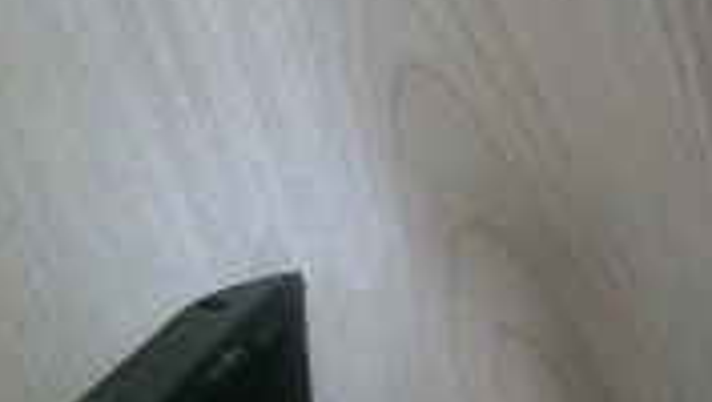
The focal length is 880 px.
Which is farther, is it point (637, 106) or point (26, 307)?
point (26, 307)

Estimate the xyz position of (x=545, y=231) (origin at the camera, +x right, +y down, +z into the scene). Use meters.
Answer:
(0.034, 0.005, 0.157)

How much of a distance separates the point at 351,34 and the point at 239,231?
41mm

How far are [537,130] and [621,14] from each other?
0.03 meters

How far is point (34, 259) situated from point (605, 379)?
107mm

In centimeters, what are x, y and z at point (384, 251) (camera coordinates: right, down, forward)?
(0.6, 0.9, 16.3)

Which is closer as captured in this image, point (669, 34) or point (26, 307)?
point (669, 34)

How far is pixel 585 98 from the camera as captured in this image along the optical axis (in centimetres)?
15.4

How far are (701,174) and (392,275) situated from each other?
60 millimetres

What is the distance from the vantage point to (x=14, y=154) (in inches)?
6.87

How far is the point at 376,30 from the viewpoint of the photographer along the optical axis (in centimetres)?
16.1

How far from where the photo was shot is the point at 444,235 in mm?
161

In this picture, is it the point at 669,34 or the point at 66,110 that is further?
the point at 66,110

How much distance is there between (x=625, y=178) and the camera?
0.15 m

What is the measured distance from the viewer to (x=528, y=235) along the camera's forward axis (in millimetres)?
158

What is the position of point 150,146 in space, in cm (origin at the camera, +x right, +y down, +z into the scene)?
(-3.5, -0.9, 17.0)

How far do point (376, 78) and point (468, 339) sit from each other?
5.0cm

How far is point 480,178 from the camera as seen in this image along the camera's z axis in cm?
15.9

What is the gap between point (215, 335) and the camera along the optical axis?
8.7 cm

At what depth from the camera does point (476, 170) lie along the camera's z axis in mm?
159

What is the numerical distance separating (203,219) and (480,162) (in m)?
0.05
